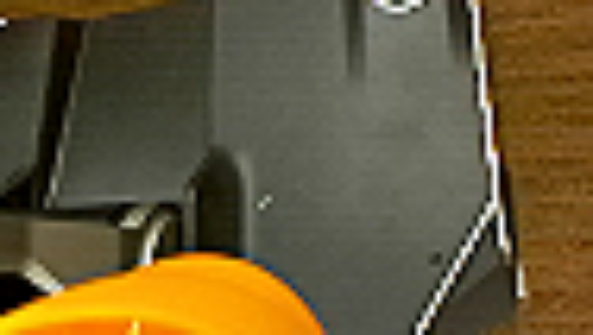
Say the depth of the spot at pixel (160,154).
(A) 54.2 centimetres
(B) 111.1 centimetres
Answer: (A) 54.2 centimetres
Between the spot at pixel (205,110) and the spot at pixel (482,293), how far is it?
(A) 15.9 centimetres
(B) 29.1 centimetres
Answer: (B) 29.1 centimetres
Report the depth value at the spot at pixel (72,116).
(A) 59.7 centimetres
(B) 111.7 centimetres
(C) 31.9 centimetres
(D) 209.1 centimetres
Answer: (A) 59.7 centimetres
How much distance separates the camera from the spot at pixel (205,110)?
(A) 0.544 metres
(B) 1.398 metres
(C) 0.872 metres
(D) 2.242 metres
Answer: (A) 0.544 metres
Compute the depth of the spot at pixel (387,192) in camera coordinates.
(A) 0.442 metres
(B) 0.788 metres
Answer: (A) 0.442 metres
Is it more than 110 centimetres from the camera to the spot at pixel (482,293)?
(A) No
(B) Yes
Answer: (A) No
